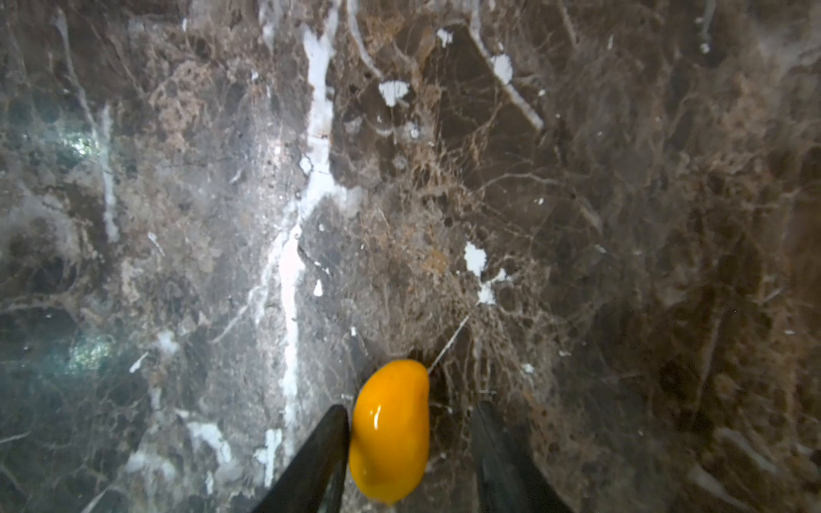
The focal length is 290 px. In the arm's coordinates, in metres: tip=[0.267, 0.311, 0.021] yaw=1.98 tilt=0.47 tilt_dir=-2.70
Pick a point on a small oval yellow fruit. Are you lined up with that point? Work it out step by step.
Small oval yellow fruit: at (390, 435)
Where the gripper would land: (407, 417)
Error right in the image ~ -0.004 m
Error up in the image ~ 0.000 m
Image right, in the arm's axes = (cos(yaw), sin(yaw)) = (cos(1.98), sin(1.98)) = (-0.398, 0.917)
Image up, in the arm's axes = (-sin(yaw), cos(yaw)) = (-0.917, -0.398)
Move = error right * image right + error up * image up = -0.004 * (-0.398, 0.917) + 0.000 * (-0.917, -0.398) = (0.002, -0.004) m
New position = tip + move = (0.267, 0.311) + (0.002, -0.004) = (0.269, 0.307) m
Length of the move = sqrt(0.002**2 + (-0.004)**2) = 0.004 m
Lined up (within 0.02 m)? 0.004 < 0.02, so yes
